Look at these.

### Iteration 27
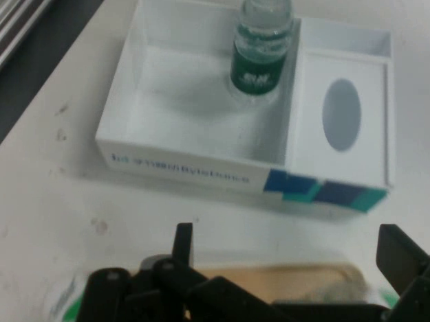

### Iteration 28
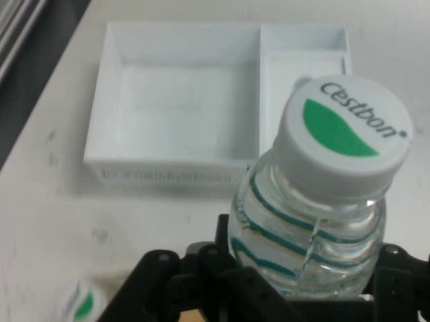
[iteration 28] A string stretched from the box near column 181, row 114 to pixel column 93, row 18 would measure 0.217 m.
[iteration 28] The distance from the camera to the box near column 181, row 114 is 0.536 m.
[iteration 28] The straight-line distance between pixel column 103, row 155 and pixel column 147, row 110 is 0.095 m.
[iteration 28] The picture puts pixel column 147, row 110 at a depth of 0.540 m.
